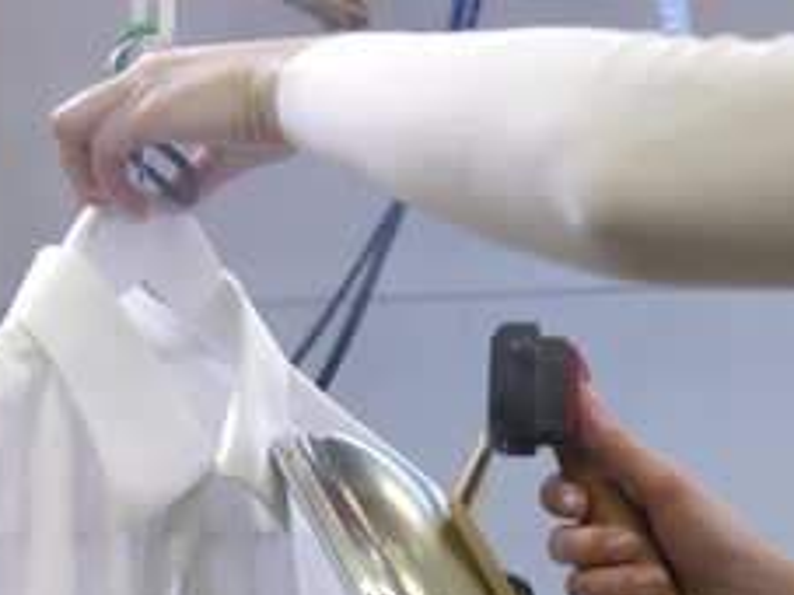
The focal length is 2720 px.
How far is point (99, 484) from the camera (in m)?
1.311
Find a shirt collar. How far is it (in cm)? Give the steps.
Location: (159, 383)
Edge pixels: (29, 274), (281, 495)
Size in the image = √((281 - 29)² + (495 - 274)²) = 335 px
Physical size ≈ 16.2 cm
Distance from the camera = focal length · physical size / size in the image = 2720 · 16.2 / 335 = 131.5 cm
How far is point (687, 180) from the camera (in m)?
0.987
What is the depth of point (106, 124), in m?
1.259
